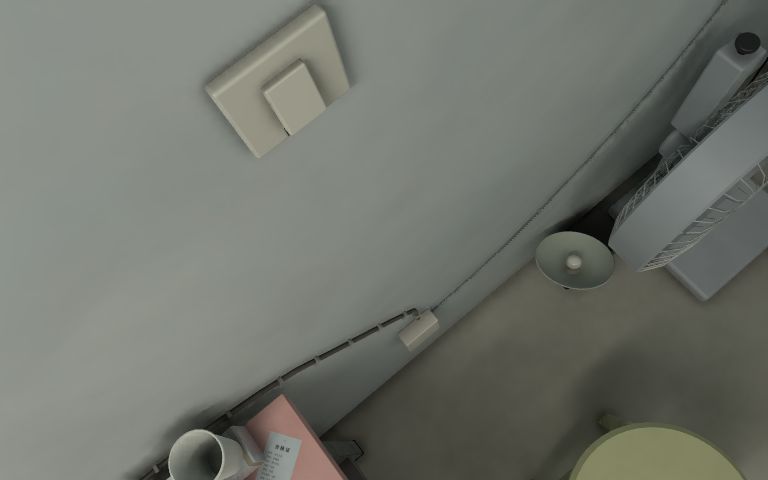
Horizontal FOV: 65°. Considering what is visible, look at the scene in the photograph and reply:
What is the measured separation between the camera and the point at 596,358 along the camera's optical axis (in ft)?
5.19

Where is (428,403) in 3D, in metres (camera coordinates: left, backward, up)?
(-0.117, -1.602, -0.432)

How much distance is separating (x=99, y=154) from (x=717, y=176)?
1.00 meters

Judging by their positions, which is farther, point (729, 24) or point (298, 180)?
point (729, 24)

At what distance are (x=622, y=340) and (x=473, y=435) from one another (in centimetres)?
46.2

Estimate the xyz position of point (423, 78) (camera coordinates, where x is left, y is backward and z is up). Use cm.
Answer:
(-3.4, -52.6, 14.0)

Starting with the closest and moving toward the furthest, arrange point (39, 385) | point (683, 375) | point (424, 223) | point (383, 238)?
1. point (39, 385)
2. point (383, 238)
3. point (424, 223)
4. point (683, 375)

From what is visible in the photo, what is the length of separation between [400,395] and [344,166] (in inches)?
46.12

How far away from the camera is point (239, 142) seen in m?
0.42

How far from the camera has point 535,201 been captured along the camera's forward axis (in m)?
1.18

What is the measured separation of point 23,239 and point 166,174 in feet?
0.30

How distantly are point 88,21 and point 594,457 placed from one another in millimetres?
1089

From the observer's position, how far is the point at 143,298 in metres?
0.50

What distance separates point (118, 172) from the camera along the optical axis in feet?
1.21

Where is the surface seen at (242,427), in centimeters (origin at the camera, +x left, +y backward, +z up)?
(20.7, -88.9, -27.5)

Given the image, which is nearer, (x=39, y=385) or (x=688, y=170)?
(x=39, y=385)

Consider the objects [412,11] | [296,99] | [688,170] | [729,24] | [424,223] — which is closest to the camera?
[296,99]

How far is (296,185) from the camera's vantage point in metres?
0.52

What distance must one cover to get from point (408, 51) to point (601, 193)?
1.27 meters

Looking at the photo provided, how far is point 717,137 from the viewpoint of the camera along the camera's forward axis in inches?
40.36

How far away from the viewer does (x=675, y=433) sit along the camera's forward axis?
1.10 metres

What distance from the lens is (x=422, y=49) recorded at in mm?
490

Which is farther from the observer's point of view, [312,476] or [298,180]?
[312,476]
